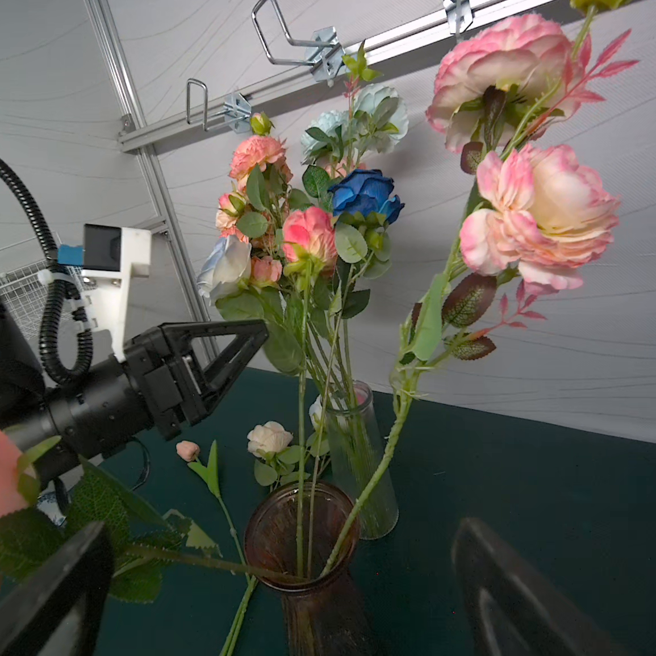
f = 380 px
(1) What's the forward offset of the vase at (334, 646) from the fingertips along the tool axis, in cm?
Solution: About 12.4 cm.
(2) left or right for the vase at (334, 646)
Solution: Right.
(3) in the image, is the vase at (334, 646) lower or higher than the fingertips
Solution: Lower.
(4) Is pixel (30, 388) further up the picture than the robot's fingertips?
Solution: Yes.
